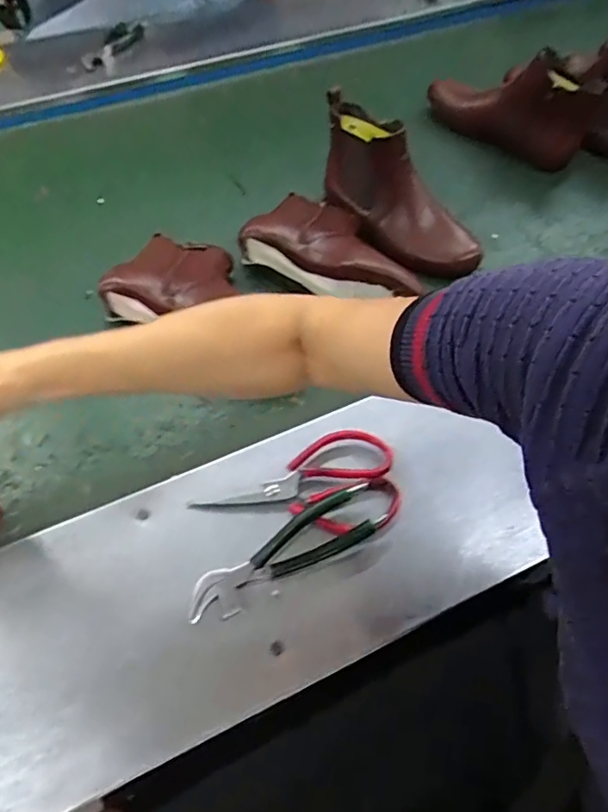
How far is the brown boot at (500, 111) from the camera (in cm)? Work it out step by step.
Edge pixels: (432, 81), (580, 147)
Real size across the line of sight ≈ 25.3 cm
Size in the image = √((580 - 432)² + (147 - 81)²) = 162 px
Focal length ≈ 550 px
Distance = focal length × real size / size in the image = 550 × 25.3 / 162 = 85.9 cm
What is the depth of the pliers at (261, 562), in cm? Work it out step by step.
Edge pixels: (194, 624), (386, 512)
Real size across the line of sight ≈ 20.6 cm
Size in the image = √((386 - 194)² + (624 - 512)²) = 222 px
Distance = focal length × real size / size in the image = 550 × 20.6 / 222 = 51.0 cm
